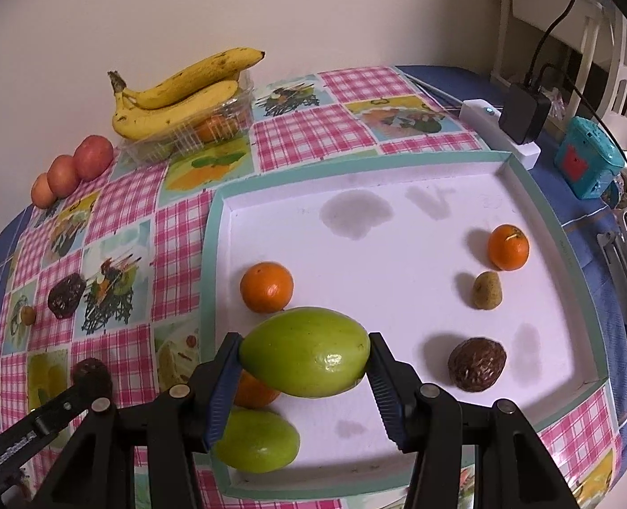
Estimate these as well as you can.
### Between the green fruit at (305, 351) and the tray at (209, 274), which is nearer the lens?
The green fruit.

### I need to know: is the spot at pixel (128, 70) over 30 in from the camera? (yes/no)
No.

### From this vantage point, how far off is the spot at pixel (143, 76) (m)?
About 0.318 m.

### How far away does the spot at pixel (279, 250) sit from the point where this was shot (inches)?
About 8.4 in.

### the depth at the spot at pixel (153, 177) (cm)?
About 29.7 cm.

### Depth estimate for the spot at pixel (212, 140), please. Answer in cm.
About 30.7 cm.

